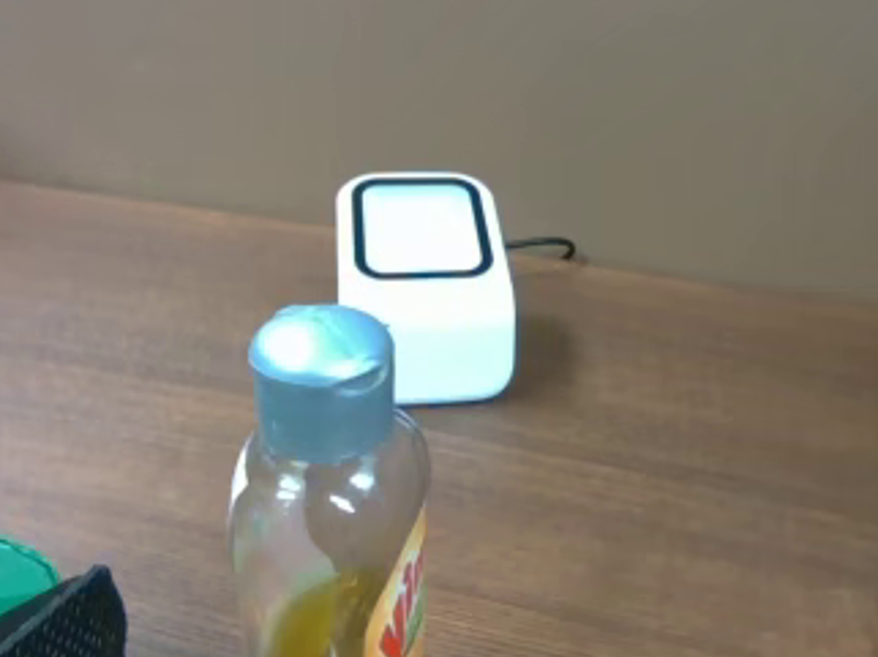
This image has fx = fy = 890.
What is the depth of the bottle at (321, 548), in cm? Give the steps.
Real span ≈ 4.3 cm
Edge pixels: (233, 549), (421, 547)
Span in pixels = √((421 − 233)² + (549 − 547)²) = 188 px
Distance = focal length × real span ÷ span in pixels = 890 × 4.3 ÷ 188 = 20.4 cm
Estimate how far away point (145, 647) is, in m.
0.312
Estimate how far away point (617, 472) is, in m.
0.422
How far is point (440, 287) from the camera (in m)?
0.453
